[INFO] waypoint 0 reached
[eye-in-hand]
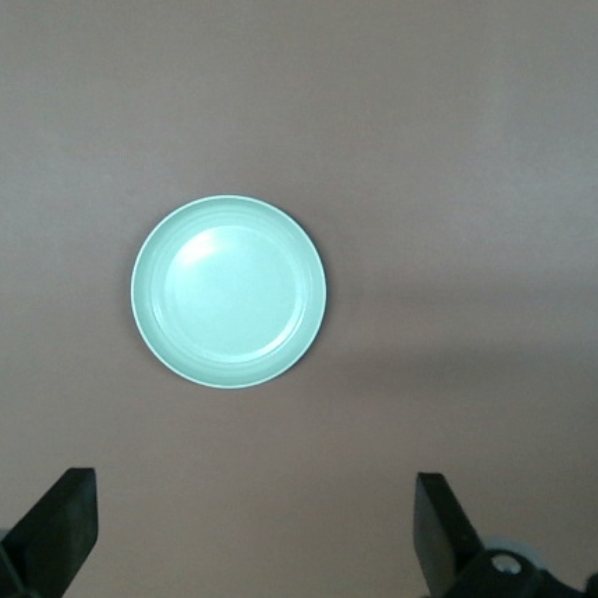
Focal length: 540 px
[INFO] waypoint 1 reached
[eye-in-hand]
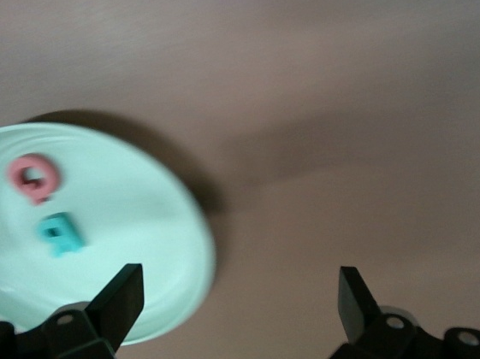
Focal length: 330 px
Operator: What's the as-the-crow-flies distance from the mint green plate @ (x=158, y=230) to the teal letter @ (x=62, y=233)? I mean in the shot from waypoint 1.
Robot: 7.3cm
